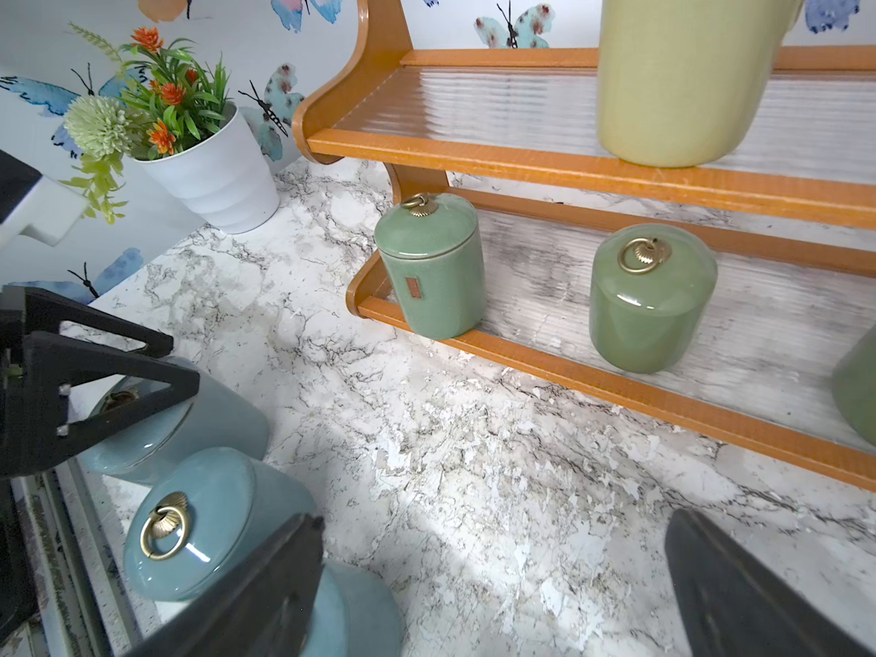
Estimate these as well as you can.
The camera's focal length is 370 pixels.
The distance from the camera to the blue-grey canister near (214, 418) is 26.2 cm.
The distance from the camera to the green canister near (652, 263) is 22.1 cm.
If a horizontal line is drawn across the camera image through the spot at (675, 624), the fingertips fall above it.
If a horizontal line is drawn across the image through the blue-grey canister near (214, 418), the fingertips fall below it.
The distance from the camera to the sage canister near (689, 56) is 14.8 cm.
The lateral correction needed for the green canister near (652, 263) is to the right.
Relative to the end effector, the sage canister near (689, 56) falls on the right.
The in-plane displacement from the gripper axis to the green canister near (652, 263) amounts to 9.8 cm right and 2.1 cm up.
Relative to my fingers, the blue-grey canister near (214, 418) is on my left.
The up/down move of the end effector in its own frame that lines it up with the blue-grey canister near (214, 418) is 8.5 cm down.
